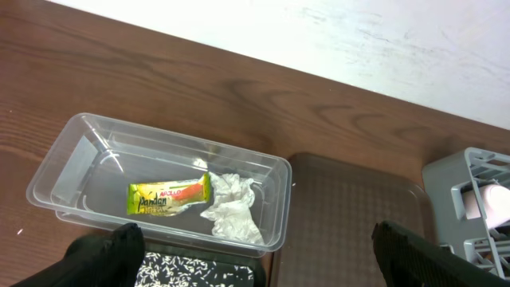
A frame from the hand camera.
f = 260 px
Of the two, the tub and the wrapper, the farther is the wrapper.
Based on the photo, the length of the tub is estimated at 32.2 centimeters.
